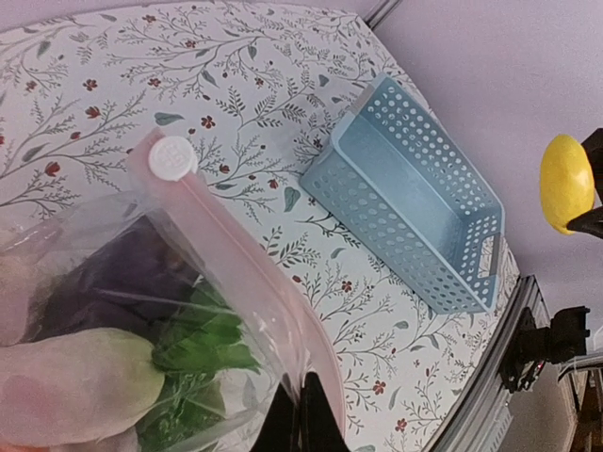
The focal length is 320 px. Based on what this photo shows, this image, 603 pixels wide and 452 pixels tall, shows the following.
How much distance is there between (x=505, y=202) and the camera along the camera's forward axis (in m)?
0.629

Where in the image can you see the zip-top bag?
(217, 282)

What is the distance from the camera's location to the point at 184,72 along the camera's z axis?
0.340 meters

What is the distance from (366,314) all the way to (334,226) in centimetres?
10.8

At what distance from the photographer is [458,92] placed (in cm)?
61.9

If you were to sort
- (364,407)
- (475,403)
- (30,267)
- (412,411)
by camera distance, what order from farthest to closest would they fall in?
(475,403) > (412,411) > (364,407) > (30,267)

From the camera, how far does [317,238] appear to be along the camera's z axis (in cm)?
35.0

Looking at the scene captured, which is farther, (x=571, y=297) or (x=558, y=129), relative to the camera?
(x=571, y=297)

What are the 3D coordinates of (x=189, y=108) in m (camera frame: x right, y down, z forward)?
(-0.120, -0.124, 0.327)

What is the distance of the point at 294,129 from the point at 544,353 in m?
0.559

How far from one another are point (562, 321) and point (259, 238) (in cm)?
53.1

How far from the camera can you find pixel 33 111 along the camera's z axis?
234 mm

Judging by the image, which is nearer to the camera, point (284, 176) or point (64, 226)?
point (64, 226)

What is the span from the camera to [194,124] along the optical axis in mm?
323

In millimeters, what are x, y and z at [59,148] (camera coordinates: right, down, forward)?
(-225, -69, 241)

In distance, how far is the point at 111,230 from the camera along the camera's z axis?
24.2 centimetres

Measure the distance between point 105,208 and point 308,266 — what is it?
0.675 feet

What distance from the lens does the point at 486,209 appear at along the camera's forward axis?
1.534 ft
